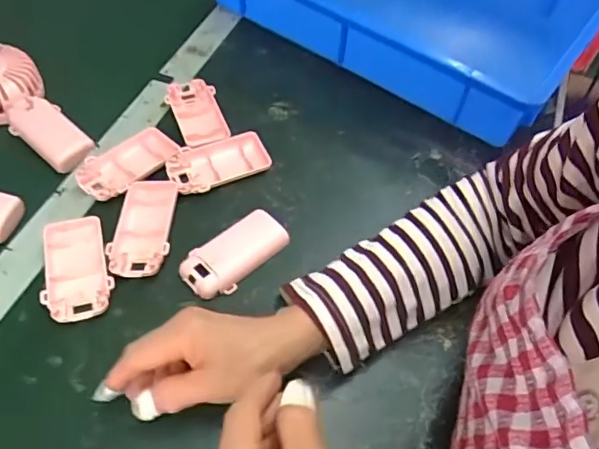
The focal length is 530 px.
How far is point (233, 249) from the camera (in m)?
0.455
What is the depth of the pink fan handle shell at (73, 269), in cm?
44.2
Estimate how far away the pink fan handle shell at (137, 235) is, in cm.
46.7
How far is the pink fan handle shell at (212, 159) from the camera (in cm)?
52.5
